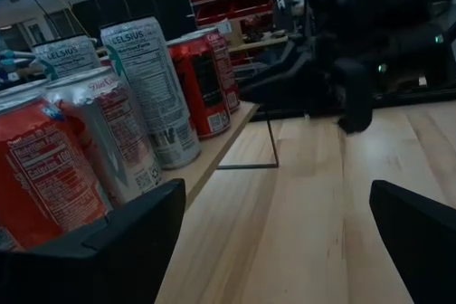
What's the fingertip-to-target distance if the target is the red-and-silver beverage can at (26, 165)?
~6.5 inches
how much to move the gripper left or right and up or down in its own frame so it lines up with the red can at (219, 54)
left 2.3 inches / up 1.3 inches
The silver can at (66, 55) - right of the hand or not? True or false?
false
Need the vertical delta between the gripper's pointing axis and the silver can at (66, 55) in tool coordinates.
up 1.5 inches
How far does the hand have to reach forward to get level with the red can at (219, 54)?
~12.3 inches
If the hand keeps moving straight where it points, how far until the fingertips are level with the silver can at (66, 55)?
~8.5 inches
